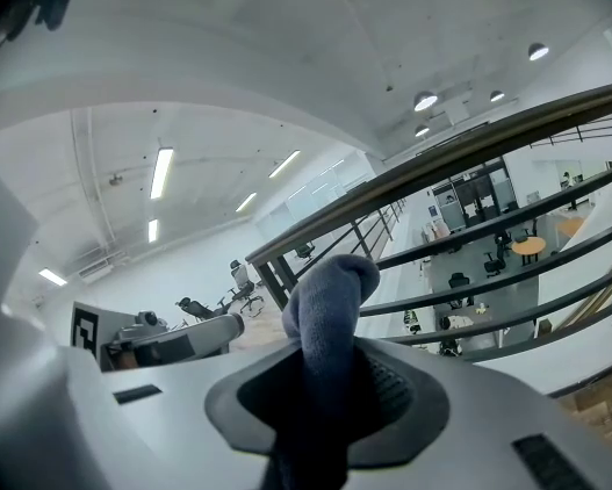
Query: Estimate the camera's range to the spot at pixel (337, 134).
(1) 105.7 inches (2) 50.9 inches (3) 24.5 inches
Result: (1)
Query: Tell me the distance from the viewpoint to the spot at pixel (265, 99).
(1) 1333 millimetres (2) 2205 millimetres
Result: (1)
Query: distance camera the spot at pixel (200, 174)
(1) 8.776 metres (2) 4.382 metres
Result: (2)
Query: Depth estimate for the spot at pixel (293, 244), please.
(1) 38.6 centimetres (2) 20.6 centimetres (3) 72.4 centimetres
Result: (3)
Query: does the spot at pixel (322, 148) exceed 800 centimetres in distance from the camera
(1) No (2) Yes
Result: (1)
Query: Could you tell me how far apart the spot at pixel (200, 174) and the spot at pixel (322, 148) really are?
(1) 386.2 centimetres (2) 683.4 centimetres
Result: (1)
